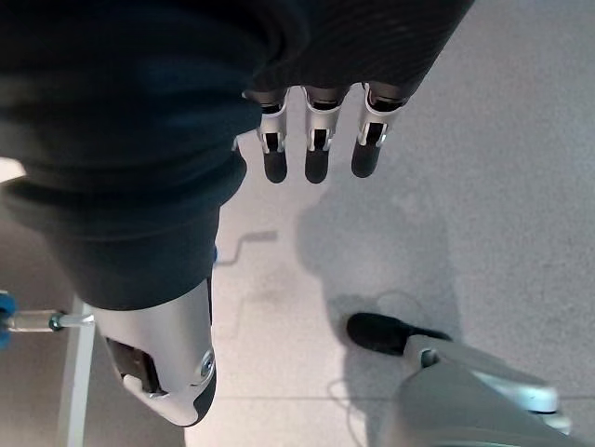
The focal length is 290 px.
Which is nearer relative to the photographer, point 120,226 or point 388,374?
point 120,226

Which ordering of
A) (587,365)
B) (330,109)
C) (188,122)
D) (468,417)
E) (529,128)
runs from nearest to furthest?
(188,122) → (330,109) → (468,417) → (587,365) → (529,128)

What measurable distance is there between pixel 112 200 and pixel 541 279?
751 millimetres

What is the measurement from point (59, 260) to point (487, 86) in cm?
87.7

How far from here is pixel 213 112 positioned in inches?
2.52

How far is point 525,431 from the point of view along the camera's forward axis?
178 millimetres

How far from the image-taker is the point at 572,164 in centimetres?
61.0

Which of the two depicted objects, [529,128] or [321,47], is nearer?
[321,47]

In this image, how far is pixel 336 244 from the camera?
0.663 meters

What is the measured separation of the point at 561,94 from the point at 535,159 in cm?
17.3

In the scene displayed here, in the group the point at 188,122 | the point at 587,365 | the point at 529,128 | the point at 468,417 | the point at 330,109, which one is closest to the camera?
the point at 188,122

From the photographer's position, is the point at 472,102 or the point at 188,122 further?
the point at 472,102

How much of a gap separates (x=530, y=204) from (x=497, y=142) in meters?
0.150

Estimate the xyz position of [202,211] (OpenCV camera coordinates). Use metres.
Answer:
(-0.021, -0.007, 0.077)

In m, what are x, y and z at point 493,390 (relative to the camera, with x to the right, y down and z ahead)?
(0.161, 0.118, 0.227)

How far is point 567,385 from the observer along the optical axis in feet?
1.752

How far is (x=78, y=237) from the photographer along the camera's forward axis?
0.068 m

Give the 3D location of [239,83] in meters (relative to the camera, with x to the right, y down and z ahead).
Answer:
(-0.010, -0.035, 0.066)

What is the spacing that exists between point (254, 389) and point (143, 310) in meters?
0.616

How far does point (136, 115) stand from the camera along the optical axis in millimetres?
55

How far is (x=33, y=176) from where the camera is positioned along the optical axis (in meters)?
0.062

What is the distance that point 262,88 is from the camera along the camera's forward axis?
0.291 feet

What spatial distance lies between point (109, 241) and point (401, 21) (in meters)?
0.086
